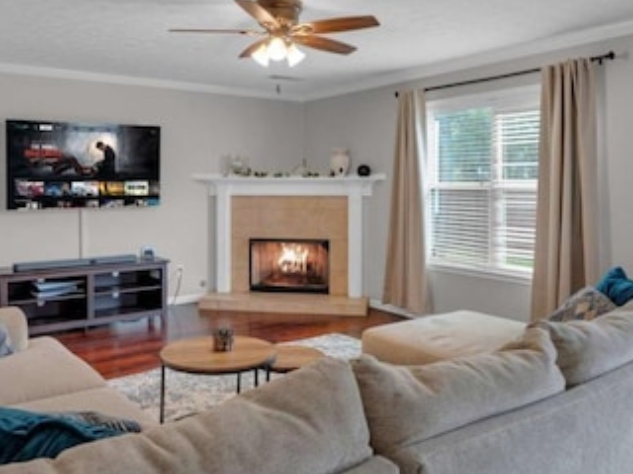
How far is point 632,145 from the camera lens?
394cm

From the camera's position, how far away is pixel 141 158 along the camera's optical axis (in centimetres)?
554

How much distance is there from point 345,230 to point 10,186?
3135 millimetres

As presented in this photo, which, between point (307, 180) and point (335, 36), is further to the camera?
point (307, 180)

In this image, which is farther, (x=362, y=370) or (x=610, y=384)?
(x=610, y=384)

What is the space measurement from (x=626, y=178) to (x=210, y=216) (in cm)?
395

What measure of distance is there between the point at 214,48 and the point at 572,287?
10.4 feet

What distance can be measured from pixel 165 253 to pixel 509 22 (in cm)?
389

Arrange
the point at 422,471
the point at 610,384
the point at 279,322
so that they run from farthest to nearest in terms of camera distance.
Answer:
the point at 279,322
the point at 610,384
the point at 422,471

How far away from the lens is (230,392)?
354cm

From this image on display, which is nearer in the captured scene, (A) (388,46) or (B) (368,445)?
(B) (368,445)

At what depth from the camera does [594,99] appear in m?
4.04

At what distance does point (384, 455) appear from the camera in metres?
1.23

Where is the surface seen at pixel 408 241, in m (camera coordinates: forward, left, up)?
(5.45, -0.85, -0.03)

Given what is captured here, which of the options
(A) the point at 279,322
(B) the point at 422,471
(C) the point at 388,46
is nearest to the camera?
(B) the point at 422,471

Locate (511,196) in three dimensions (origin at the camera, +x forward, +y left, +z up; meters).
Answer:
(4.79, -1.59, 0.35)

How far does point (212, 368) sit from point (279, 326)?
2.48 m

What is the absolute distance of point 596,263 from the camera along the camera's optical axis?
4.10m

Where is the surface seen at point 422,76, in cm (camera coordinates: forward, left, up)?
(524, -97, 149)

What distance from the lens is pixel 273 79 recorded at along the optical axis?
5.75 metres

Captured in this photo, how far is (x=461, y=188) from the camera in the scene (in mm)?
5153

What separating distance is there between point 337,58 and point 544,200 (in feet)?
6.58

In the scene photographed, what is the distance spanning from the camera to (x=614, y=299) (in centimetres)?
270
